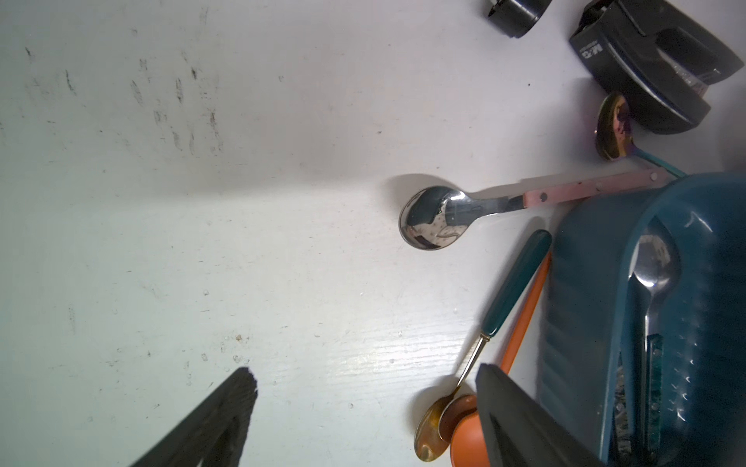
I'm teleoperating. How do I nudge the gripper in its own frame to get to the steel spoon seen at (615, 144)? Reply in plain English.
Move 17.7 cm to the right, 5.5 cm up and 13.1 cm forward.
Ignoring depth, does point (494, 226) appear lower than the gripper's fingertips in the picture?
No.
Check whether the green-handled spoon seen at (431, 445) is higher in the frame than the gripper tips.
No.
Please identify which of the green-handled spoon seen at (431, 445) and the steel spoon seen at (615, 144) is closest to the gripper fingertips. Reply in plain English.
the green-handled spoon
